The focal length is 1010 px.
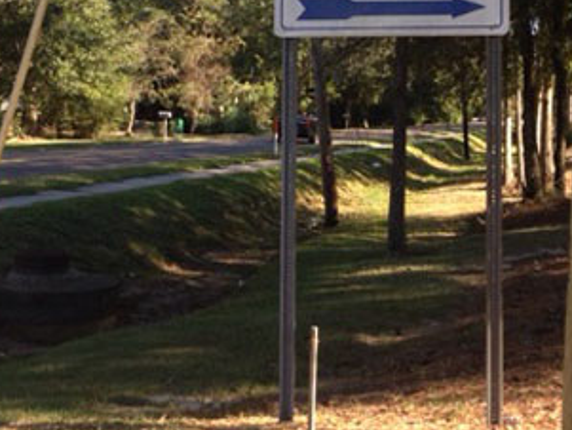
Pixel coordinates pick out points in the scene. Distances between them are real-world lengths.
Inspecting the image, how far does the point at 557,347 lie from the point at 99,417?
143 inches

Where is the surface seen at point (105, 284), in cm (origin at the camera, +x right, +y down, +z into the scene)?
(-232, 88, 1349)

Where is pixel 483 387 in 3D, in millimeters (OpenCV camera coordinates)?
(1372, 1186, 7042)

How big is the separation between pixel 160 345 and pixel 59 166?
17062 millimetres

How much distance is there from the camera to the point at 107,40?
45195 mm

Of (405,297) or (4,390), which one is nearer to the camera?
(4,390)

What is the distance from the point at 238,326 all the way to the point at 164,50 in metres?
45.4

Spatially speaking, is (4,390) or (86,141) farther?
(86,141)

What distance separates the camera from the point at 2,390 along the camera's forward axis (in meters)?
8.22

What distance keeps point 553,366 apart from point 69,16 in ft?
129

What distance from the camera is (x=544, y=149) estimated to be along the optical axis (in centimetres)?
2611

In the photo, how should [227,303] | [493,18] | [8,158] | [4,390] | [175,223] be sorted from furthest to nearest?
[8,158]
[175,223]
[227,303]
[4,390]
[493,18]

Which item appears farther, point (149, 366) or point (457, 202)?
point (457, 202)

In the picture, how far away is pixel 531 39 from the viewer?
68.2 feet

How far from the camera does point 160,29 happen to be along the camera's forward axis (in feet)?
180

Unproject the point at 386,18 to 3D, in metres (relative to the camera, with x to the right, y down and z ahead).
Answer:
(0.54, -1.05, 5.31)

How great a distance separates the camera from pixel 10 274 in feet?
43.6

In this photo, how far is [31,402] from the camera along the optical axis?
24.5ft

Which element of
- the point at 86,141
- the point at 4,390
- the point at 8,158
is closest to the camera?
the point at 4,390

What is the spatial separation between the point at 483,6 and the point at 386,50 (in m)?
18.6

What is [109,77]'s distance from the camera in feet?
153

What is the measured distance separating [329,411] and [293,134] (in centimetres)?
198

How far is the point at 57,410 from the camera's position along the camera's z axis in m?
7.08
